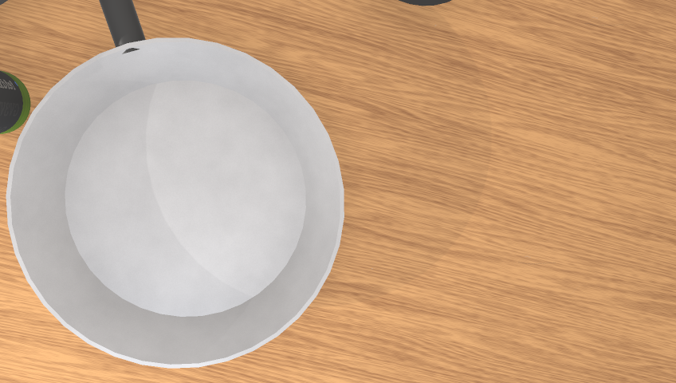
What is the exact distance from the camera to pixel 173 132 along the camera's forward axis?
1.668ft

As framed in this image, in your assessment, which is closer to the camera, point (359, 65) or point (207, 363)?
point (207, 363)

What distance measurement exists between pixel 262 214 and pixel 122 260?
0.378 feet

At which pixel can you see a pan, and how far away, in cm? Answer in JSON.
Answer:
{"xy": [174, 199], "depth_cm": 51.4}

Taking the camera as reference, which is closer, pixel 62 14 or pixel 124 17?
pixel 124 17

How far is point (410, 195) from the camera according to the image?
53.2 centimetres

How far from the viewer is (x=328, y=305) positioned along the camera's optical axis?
1.757 ft

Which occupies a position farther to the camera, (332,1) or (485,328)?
(485,328)

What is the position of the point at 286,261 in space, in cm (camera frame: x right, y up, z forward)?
(-4.1, -5.6, 52.5)

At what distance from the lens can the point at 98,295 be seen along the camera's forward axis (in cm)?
50.6

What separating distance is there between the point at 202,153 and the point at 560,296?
31.6 centimetres

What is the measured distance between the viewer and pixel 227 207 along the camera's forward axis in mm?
517

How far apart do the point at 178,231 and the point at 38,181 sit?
0.108 metres

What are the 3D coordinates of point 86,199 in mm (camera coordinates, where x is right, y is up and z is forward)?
(-194, -6, 508)

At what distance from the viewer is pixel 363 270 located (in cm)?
53.5

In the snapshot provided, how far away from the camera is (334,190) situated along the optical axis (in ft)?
1.599

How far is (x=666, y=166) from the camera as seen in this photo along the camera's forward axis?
0.546m

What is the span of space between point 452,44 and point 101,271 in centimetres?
32.9
